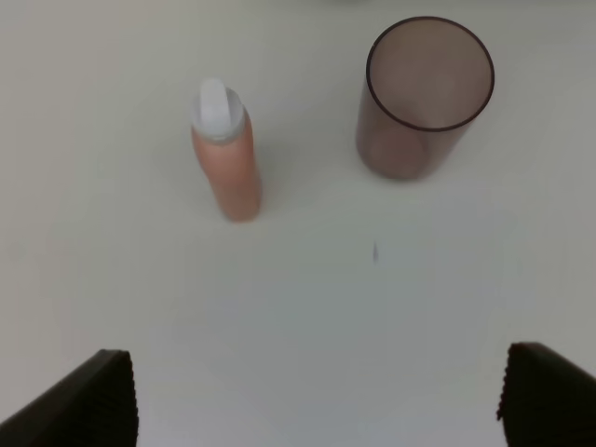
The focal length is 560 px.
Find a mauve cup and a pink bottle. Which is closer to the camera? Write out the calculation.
Mauve cup: pixel (429, 84), depth ~ 35.9 cm
Pink bottle: pixel (222, 129), depth ~ 28.9 cm
Depths: 28.9 < 35.9
Closer to the camera: pink bottle
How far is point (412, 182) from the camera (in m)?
0.40
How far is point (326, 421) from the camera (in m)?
0.35
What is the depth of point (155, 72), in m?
0.42
